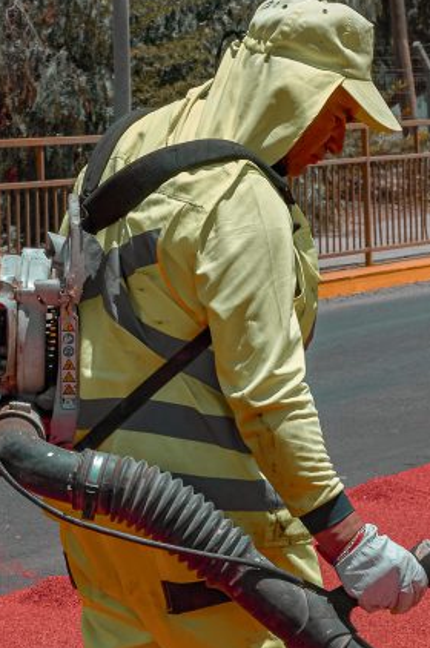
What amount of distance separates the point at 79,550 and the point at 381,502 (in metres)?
5.53

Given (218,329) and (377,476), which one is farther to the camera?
(377,476)

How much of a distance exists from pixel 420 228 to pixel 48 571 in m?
14.2

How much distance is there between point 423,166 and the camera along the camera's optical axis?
2197 centimetres

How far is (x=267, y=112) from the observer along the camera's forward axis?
3.79 m

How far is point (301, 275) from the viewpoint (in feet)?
12.7

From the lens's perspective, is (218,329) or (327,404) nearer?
(218,329)

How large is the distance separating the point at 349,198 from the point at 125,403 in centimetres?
1756

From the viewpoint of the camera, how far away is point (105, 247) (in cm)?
379

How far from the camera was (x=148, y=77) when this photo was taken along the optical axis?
26.9m

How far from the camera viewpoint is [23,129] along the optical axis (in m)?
25.9

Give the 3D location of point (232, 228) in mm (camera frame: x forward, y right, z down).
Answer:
(3635, 31, -164)

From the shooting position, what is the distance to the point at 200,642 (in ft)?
12.2

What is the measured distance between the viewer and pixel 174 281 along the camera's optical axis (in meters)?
3.69

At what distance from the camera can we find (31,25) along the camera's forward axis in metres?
25.9

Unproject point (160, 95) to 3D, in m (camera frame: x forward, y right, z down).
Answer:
(26.57, -0.67, -2.83)

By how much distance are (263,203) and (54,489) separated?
24.1 inches

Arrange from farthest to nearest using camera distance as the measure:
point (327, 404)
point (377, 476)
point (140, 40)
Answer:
point (140, 40), point (327, 404), point (377, 476)

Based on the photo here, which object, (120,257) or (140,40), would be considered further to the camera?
(140,40)

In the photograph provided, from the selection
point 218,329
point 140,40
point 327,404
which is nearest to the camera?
point 218,329

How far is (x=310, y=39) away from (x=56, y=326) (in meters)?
0.68

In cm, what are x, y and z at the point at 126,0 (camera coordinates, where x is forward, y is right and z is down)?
(1917, -78, -288)

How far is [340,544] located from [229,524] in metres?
0.20
